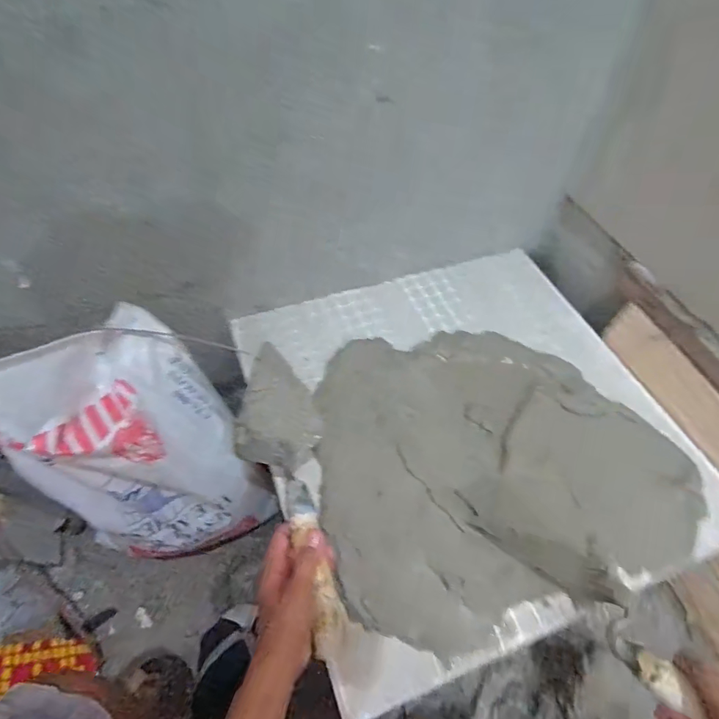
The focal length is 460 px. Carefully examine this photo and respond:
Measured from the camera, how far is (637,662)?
0.427m

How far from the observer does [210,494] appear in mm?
664

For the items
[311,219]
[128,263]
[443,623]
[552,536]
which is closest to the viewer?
[443,623]

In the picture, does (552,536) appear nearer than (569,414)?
Yes

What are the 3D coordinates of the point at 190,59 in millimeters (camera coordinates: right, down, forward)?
(-210, -372, 571)

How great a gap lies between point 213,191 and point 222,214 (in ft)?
0.123

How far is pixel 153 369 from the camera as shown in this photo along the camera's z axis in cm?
57.3

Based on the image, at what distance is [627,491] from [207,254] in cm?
70.9

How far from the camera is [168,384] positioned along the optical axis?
58.8 centimetres

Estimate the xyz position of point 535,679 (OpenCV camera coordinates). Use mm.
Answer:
(260, 474, 681)

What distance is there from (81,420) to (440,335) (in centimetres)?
55.3

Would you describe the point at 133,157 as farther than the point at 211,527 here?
No

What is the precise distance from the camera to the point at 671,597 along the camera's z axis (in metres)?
0.769

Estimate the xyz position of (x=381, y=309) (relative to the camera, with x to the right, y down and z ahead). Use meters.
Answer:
(0.041, -0.093, 0.848)

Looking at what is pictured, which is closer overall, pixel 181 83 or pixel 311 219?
pixel 181 83

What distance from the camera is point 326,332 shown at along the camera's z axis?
80.8cm

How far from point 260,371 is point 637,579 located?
542mm

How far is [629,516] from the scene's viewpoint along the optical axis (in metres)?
0.618

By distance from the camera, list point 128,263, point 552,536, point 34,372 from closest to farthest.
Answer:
1. point 34,372
2. point 552,536
3. point 128,263

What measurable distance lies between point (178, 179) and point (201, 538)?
523mm

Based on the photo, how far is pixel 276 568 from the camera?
490 millimetres

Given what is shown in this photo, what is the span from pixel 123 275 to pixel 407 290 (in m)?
0.480

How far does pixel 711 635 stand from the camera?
72.5 centimetres
